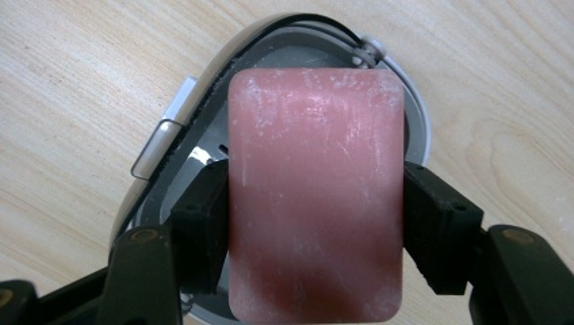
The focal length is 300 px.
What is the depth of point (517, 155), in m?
0.160
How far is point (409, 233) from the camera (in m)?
0.086
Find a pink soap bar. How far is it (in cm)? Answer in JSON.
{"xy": [317, 118], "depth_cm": 8.0}
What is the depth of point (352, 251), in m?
0.082
